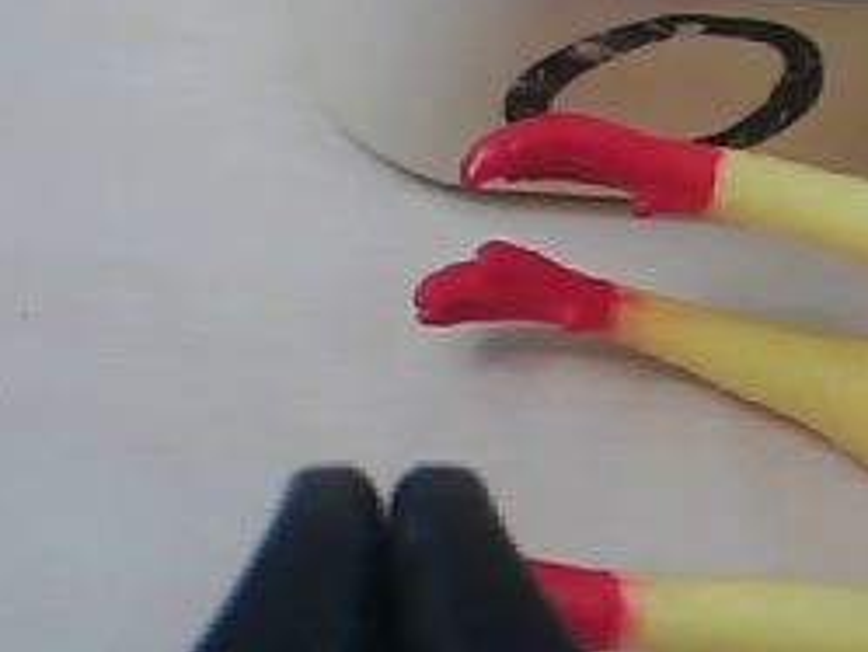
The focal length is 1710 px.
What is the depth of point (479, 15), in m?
0.337
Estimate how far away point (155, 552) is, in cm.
33.9
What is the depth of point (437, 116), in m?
0.372
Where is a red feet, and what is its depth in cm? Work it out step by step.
Pixel: (667, 176)
Edges: (480, 143), (717, 182)
Span in the image = √((717 - 480)² + (182 - 143)²) = 240 px
Actual span ≈ 4.5 cm
Depth = focal length · actual span / span in the image = 1710 · 4.5 / 240 = 32.1 cm
